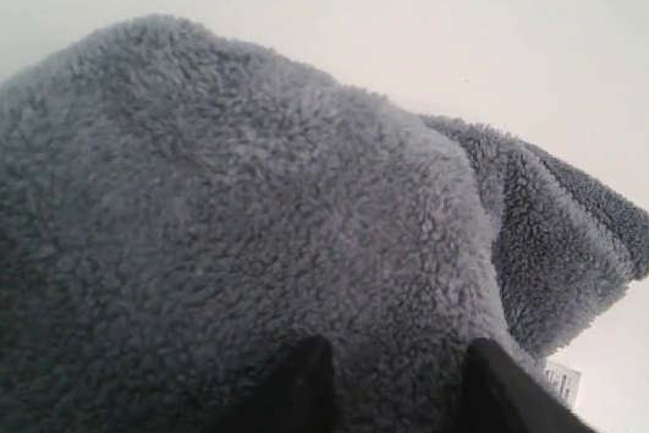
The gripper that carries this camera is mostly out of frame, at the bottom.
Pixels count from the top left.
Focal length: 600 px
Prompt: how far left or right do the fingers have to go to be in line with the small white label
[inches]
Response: 1.0 in right

